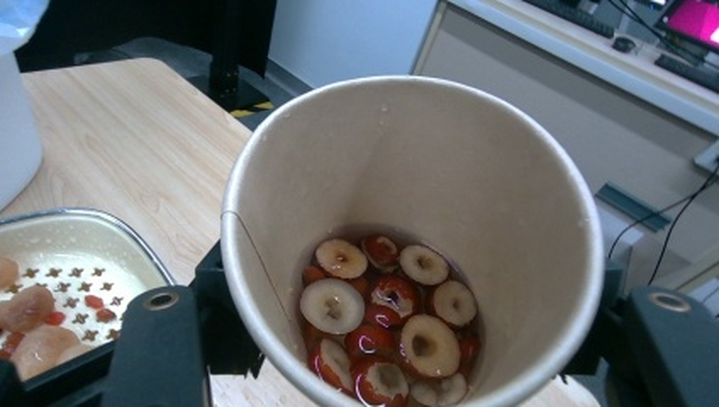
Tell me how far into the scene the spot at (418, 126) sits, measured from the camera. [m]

0.107 m.

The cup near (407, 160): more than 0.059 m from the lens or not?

Yes.

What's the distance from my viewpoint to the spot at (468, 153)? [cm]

10.2 cm.

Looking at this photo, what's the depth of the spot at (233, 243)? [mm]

67 mm.

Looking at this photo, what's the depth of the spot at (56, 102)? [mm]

473 mm.

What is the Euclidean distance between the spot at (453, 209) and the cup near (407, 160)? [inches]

0.9 in.

